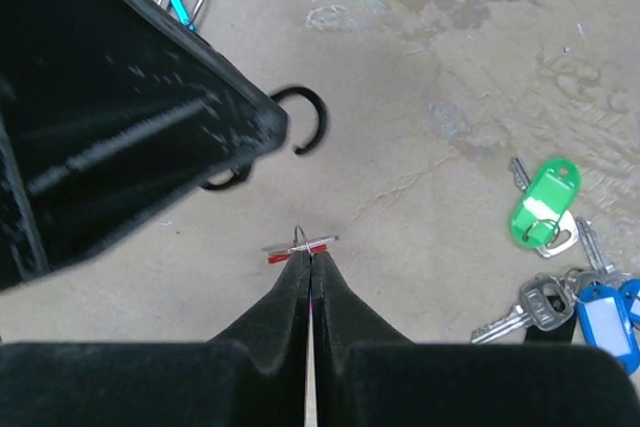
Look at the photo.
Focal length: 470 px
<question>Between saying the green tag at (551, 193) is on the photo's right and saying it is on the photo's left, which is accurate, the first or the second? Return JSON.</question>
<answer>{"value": "the first"}</answer>
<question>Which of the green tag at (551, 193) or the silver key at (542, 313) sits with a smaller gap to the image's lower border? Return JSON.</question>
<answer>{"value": "the silver key"}</answer>
